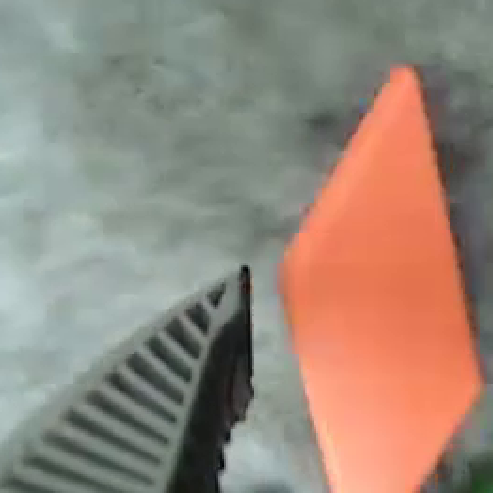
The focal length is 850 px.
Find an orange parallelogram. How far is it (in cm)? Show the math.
Location: (381, 305)
Edge pixels: (292, 339), (467, 302)
Size in pixels = sqrt((467 - 292)**2 + (339 - 302)**2) = 179 px
Actual size ~ 2.4 cm
Distance = focal length * actual size / size in pixels = 850 * 2.4 / 179 = 11.4 cm
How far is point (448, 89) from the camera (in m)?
0.121
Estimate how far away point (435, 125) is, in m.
0.123
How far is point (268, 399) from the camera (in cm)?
13.8
